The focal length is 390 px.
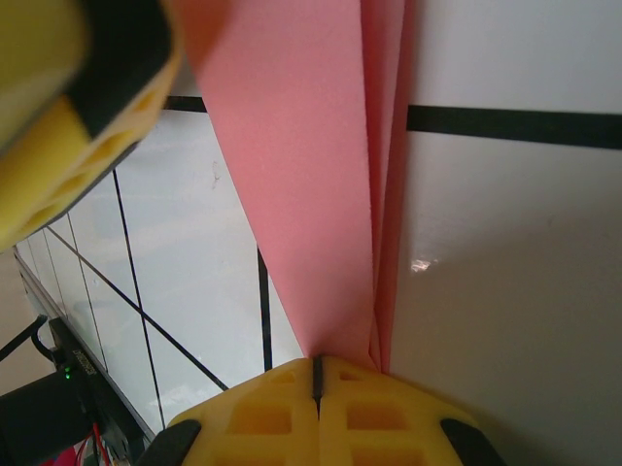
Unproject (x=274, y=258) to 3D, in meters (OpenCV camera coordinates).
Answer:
(-0.008, 0.005, 0.090)

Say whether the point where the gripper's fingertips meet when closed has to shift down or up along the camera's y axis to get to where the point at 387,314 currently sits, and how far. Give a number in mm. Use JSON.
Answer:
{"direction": "up", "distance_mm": 19}

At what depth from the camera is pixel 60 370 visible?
327 millimetres

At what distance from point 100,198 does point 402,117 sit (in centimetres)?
17.3

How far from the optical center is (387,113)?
61 millimetres

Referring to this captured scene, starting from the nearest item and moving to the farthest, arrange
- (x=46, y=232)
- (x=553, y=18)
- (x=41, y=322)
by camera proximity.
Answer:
(x=553, y=18), (x=46, y=232), (x=41, y=322)

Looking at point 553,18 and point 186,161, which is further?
point 186,161

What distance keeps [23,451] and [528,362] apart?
358 millimetres

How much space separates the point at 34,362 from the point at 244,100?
704 millimetres

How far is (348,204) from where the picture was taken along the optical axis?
2.79 inches

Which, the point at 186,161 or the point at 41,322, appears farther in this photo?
the point at 41,322

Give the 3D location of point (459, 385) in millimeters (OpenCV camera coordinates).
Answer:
(27, 27, 69)

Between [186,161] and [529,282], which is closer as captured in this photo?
[529,282]

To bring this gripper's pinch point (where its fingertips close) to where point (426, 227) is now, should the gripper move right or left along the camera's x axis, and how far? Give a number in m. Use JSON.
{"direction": "right", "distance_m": 0.018}

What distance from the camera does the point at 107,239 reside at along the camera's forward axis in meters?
0.20

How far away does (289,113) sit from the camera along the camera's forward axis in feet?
0.23

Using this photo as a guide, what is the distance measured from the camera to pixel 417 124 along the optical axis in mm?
61

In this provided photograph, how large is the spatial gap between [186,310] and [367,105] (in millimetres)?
116

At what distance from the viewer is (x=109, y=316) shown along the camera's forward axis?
0.790 feet

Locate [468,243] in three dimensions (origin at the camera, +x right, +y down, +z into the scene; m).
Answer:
(0.025, 0.001, 0.060)

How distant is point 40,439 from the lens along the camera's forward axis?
0.29 meters

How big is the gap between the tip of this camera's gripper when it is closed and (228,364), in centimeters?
5.3

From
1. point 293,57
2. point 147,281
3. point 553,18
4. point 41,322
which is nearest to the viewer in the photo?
point 553,18

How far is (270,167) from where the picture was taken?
7.9 cm

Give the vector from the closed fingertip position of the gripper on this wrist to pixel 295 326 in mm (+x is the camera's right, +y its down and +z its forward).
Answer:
(-6, -13, 1)

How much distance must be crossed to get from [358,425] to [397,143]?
52 mm

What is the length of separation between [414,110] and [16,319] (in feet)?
2.24
